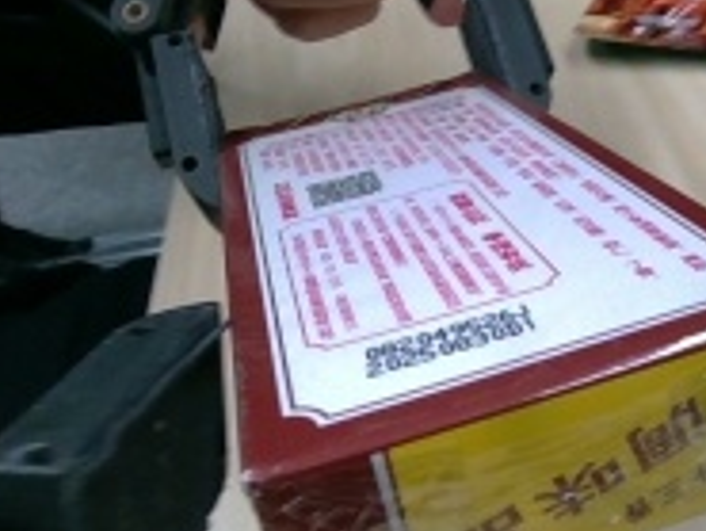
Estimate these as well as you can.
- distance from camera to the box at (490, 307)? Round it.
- Somewhere near 0.08 m.
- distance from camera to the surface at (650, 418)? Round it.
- Somewhere near 0.07 m.
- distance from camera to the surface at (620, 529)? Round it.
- Somewhere near 0.08 m.
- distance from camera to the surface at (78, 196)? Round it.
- Somewhere near 1.47 m.
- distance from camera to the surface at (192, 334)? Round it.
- Somewhere near 0.09 m.
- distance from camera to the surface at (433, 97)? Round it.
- Somewhere near 0.17 m.
